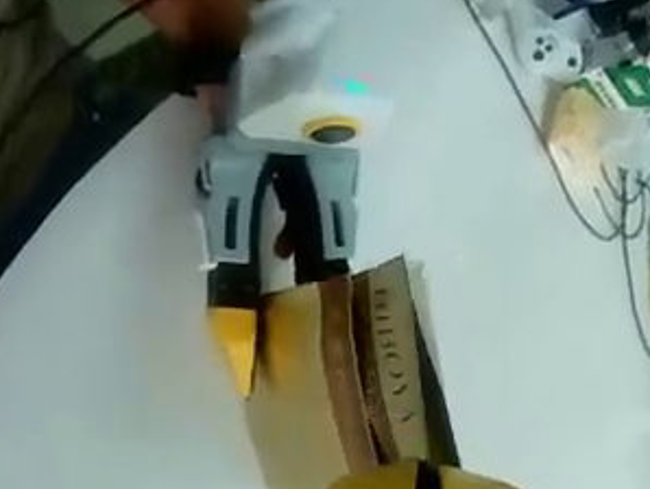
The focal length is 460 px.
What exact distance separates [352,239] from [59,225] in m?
0.177

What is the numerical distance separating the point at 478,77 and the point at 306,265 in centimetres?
34.9

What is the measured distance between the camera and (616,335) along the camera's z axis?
1.822ft

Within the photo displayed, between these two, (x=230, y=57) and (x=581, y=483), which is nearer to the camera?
(x=230, y=57)

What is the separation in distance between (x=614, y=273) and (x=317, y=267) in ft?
1.754

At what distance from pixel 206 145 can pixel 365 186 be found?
0.538ft

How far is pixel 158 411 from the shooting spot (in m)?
0.253

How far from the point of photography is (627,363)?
563mm

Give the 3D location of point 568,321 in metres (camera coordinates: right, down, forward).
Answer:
(0.284, 0.095, 0.491)

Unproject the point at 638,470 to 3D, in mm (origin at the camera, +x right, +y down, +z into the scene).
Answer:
(460, 363, 536)

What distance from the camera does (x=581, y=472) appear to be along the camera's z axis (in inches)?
17.84

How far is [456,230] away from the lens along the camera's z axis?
1.359 feet

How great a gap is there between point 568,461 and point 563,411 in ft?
0.209

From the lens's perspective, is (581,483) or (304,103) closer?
(304,103)

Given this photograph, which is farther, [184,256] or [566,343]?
[566,343]

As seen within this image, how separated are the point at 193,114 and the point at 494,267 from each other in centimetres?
31.0

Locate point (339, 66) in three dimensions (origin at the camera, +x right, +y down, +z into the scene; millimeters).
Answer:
(3, -77, 193)

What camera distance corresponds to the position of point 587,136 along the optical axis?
0.513 meters

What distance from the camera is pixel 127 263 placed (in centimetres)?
26.2

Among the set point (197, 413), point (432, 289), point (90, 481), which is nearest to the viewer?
point (90, 481)

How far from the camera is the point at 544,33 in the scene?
0.512 metres

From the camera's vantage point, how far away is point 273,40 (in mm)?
189

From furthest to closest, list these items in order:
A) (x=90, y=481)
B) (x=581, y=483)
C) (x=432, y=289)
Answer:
(x=581, y=483) > (x=432, y=289) > (x=90, y=481)
